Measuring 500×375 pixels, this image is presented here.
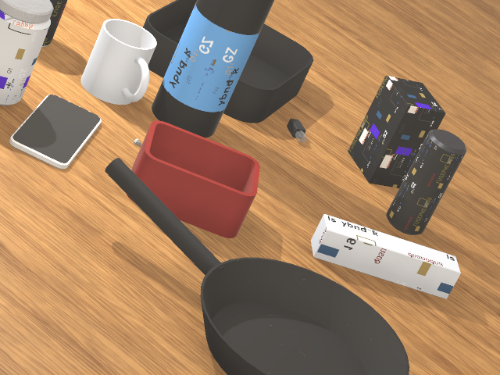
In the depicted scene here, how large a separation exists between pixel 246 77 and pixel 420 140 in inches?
11.06

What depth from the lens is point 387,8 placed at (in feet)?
9.307

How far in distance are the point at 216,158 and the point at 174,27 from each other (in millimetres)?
430

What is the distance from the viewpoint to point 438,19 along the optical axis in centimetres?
289.2

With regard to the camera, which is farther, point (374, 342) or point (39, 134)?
point (39, 134)

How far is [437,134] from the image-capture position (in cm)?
212.6

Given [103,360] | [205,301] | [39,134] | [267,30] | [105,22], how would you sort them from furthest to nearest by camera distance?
1. [267,30]
2. [105,22]
3. [39,134]
4. [205,301]
5. [103,360]

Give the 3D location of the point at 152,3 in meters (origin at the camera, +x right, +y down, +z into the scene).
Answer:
(-0.141, -0.267, 2.465)

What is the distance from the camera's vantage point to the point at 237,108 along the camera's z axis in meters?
2.245

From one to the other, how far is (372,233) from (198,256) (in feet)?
0.950

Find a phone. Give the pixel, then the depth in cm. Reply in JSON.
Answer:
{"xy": [55, 131], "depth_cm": 201.2}

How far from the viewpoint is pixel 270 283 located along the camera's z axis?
1.884m

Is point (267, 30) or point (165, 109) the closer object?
point (165, 109)

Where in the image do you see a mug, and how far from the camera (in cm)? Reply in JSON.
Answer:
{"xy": [119, 62], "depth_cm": 212.0}

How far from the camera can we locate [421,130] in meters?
2.226

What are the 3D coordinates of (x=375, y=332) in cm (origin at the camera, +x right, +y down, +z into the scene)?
(13.8, 15.9, 186.8)

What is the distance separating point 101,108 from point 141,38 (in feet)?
0.368

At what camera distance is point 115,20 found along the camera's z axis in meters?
2.159

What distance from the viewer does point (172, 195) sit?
1.956 metres
